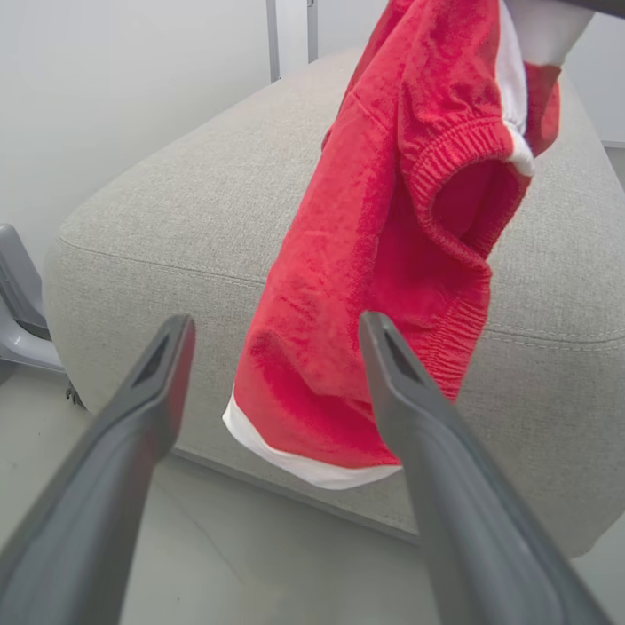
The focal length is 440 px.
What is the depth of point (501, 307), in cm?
28.1
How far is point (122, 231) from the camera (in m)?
0.395
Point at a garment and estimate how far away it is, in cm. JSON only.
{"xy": [445, 124], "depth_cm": 15.6}
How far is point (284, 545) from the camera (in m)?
0.500
